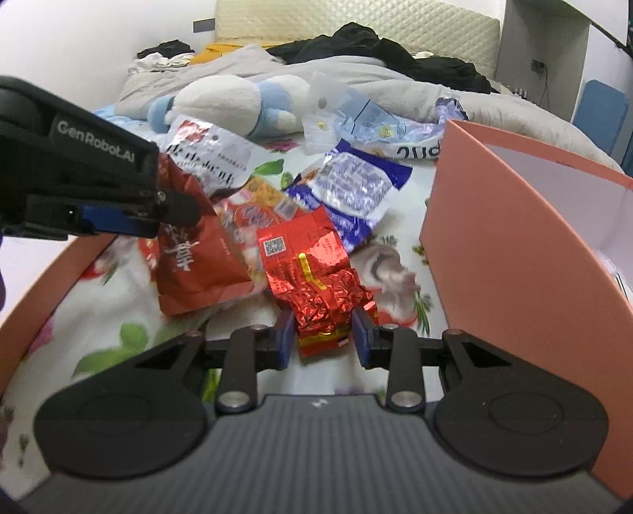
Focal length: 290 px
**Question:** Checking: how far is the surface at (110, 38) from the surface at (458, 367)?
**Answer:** around 1.949 m

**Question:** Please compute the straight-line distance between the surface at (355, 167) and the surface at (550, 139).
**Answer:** around 0.593 m

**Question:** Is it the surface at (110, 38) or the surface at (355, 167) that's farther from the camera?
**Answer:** the surface at (110, 38)

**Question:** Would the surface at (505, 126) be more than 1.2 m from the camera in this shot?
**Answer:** no

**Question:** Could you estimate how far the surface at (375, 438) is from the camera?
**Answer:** around 0.045 m

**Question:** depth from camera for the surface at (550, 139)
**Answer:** around 0.508 m

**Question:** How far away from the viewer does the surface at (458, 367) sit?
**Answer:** around 0.066 m

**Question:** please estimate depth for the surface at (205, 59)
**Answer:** around 1.300 m

